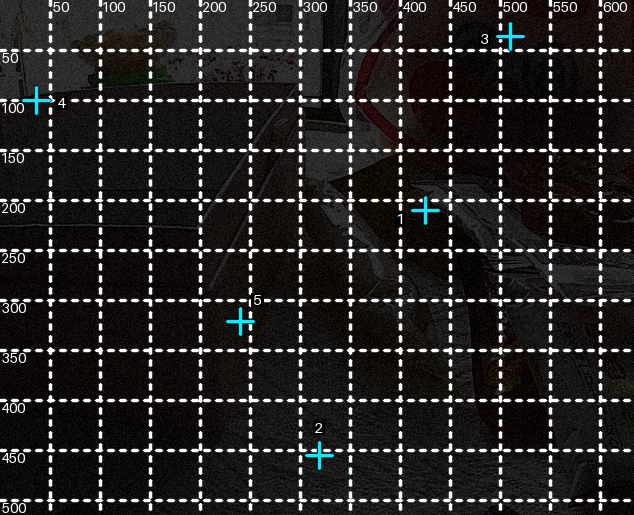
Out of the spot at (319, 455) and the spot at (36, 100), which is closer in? the spot at (319, 455)
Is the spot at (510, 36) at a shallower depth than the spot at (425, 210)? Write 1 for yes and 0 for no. 0
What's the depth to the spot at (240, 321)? 187 mm
